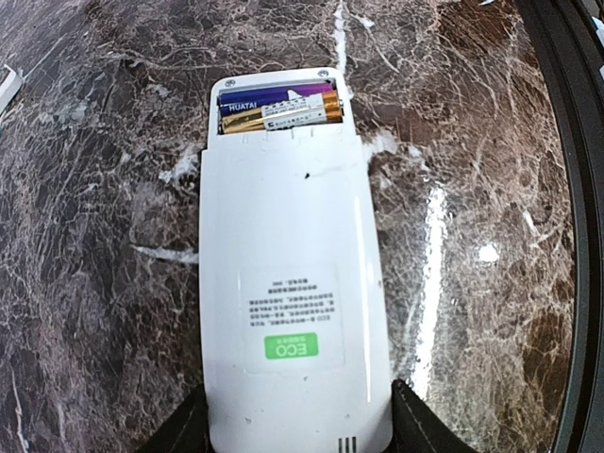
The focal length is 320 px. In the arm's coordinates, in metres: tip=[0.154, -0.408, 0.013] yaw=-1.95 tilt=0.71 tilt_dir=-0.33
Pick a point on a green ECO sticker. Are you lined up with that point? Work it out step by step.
Green ECO sticker: at (300, 344)
Going straight down, the gripper lands at: (301, 399)
Error right in the image ≈ 0.001 m
Error up in the image ≈ 0.019 m
Image right, in the arm's axes = (cos(yaw), sin(yaw)) = (cos(-1.95), sin(-1.95)) = (-0.370, -0.929)
Image up, in the arm's axes = (-sin(yaw), cos(yaw)) = (0.929, -0.370)
Move = error right × image right + error up × image up = 0.001 × (-0.370, -0.929) + 0.019 × (0.929, -0.370) = (0.017, -0.008) m
Target = tip + move = (0.154, -0.408) + (0.017, -0.008) = (0.171, -0.416) m
Distance to move = √(0.017² + (-0.008)²) = 0.019 m
Lined up (within 0.02 m)? 0.019 < 0.02, so yes
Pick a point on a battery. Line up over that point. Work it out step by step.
Battery: at (240, 101)
Going straight down, the gripper lands at: (301, 399)
Error right in the image ≈ -0.020 m
Error up in the image ≈ 0.102 m
Image right, in the arm's axes = (cos(yaw), sin(yaw)) = (cos(-1.95), sin(-1.95)) = (-0.370, -0.929)
Image up, in the arm's axes = (-sin(yaw), cos(yaw)) = (0.929, -0.370)
Move = error right × image right + error up × image up = -0.020 × (-0.370, -0.929) + 0.102 × (0.929, -0.370) = (0.102, -0.019) m
Target = tip + move = (0.154, -0.408) + (0.102, -0.019) = (0.256, -0.427) m
Distance to move = √(0.102² + (-0.019)²) = 0.104 m
Lined up before the move (within 0.02 m)? 0.104 ≥ 0.02, so no
